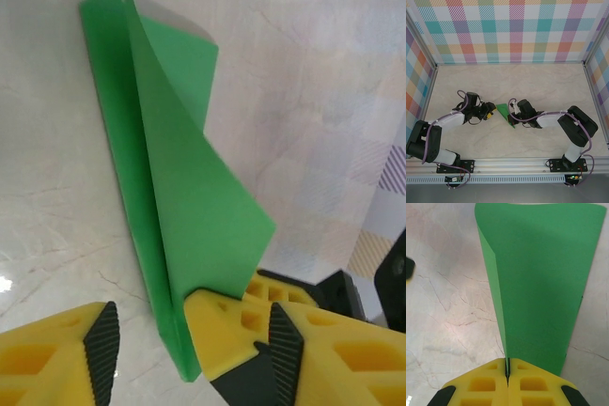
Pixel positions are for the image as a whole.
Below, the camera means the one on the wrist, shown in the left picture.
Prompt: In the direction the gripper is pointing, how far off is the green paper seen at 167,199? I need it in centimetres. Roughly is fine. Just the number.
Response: 6

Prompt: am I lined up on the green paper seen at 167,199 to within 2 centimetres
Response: Yes.

